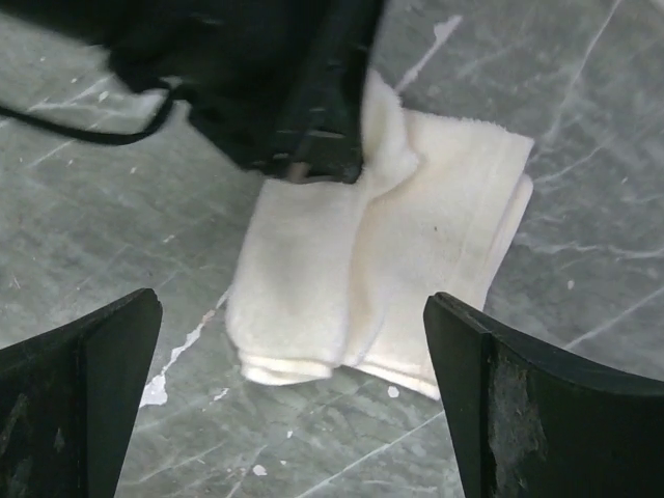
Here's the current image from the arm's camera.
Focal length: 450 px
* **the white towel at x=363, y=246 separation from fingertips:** 11.7 cm
